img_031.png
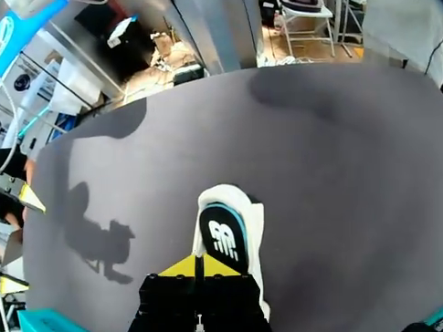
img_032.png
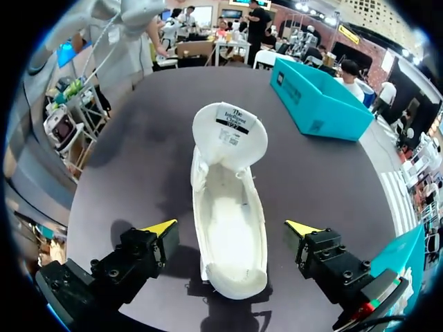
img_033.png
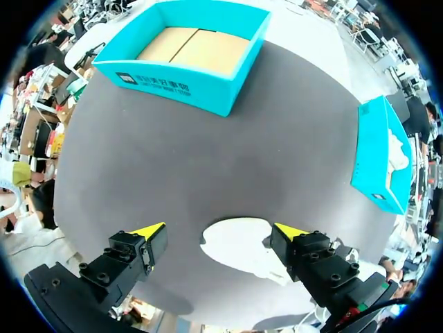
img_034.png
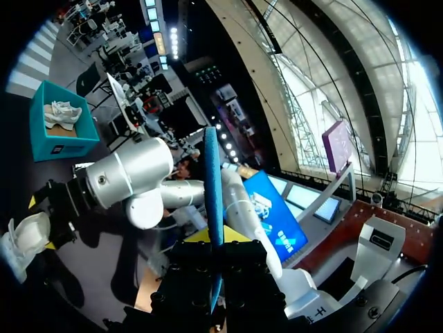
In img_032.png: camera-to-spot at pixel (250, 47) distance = 73.1 in
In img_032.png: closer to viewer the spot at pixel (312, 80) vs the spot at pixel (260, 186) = The spot at pixel (260, 186)
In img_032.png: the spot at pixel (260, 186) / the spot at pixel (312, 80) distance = 25.9 in
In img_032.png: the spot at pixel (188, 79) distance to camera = 21.6 in
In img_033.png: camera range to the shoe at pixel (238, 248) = 9.3 in
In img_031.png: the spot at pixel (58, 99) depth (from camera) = 54.6 in
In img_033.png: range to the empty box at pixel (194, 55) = 12.3 in
